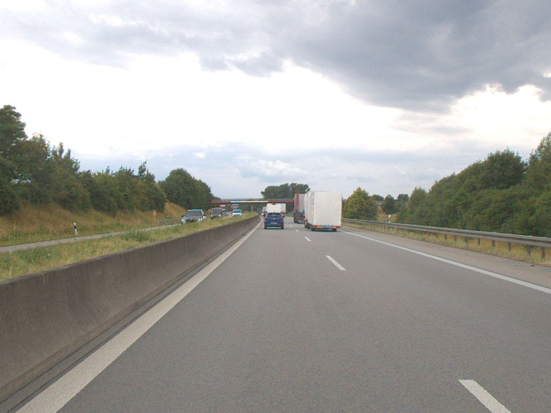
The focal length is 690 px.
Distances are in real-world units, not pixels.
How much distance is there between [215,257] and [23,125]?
4503 cm

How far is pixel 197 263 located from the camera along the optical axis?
60.2 ft

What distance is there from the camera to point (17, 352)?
6077 mm

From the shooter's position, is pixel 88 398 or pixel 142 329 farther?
pixel 142 329

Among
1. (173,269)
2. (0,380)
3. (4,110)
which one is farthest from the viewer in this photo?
(4,110)

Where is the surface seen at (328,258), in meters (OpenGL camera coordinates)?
(1.74, -1.62, -22.48)

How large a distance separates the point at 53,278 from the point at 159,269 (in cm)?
638

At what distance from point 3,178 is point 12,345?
169 feet

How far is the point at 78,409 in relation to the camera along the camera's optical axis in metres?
5.24

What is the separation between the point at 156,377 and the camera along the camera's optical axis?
247 inches

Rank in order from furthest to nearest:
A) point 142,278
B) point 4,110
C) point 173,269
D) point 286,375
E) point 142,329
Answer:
point 4,110
point 173,269
point 142,278
point 142,329
point 286,375

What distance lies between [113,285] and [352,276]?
741 cm

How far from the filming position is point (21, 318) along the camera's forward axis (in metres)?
6.36

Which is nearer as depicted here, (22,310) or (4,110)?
(22,310)

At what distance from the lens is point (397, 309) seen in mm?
10772

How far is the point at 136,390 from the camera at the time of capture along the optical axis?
19.0ft

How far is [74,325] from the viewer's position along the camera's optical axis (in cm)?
772

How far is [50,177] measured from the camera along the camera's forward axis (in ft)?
216

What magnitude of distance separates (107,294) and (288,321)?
99.1 inches

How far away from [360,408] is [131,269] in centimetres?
668

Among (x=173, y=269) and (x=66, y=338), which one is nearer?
(x=66, y=338)

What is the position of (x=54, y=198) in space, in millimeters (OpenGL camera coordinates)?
(-23130, 836, -72583)

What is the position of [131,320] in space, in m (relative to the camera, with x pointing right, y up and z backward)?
(-1.98, -1.49, -9.48)
